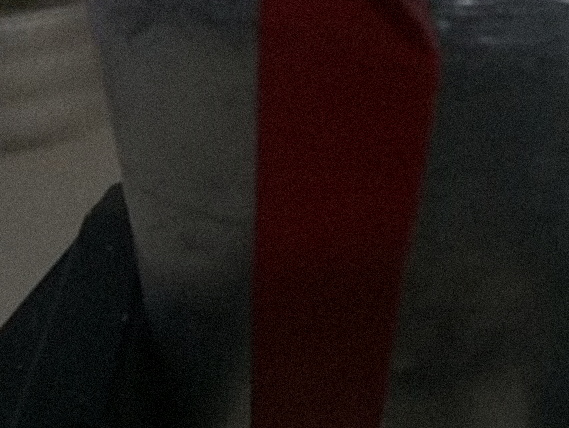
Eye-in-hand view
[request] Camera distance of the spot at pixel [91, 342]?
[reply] 6.4 cm
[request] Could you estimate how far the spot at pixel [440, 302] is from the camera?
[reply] 5.6 cm
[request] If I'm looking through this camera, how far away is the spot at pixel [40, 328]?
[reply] 6.6 cm
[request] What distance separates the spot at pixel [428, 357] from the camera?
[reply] 5.8 cm
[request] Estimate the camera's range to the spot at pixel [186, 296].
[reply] 6.1 cm
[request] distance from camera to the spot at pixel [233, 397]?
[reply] 6.3 cm
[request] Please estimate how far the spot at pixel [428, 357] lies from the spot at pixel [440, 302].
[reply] 0.5 cm
